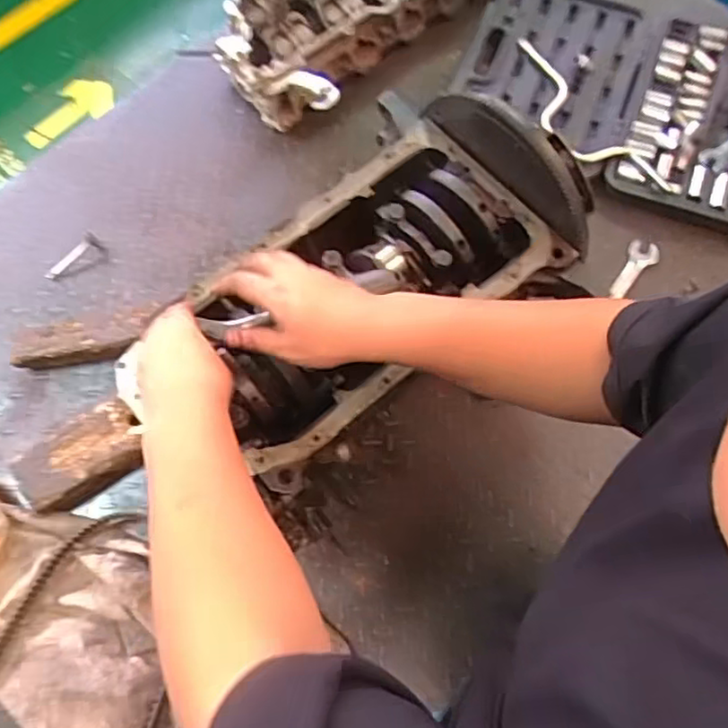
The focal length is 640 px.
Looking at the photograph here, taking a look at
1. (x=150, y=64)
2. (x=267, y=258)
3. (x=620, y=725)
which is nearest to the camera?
(x=620, y=725)

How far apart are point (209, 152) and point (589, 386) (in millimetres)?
826

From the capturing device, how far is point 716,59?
103.5cm

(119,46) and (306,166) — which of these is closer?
(306,166)

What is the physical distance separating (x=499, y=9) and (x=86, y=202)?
0.780 m

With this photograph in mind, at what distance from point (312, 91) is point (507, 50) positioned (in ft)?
1.169

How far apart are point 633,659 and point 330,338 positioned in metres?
0.341

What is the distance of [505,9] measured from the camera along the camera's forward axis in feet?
3.654

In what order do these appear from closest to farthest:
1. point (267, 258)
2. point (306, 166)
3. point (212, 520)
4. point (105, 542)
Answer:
point (212, 520) < point (267, 258) < point (105, 542) < point (306, 166)

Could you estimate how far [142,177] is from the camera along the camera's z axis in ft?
3.514

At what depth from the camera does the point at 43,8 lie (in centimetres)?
199.9

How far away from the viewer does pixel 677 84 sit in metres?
1.033

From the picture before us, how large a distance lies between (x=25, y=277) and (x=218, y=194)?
333 mm

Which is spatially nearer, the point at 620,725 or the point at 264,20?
the point at 620,725

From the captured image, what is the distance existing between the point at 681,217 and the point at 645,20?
1.258 ft

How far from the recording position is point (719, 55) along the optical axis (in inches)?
40.77

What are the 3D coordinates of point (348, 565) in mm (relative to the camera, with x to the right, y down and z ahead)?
(-21, 269, 853)

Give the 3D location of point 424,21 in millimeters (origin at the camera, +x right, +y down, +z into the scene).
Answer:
(106, -596, 1114)

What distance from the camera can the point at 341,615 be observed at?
830mm

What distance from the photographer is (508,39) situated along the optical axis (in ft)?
3.568

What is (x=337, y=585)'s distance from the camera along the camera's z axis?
844 mm

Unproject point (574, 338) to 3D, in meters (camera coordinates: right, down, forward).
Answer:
(0.168, -0.020, 0.510)
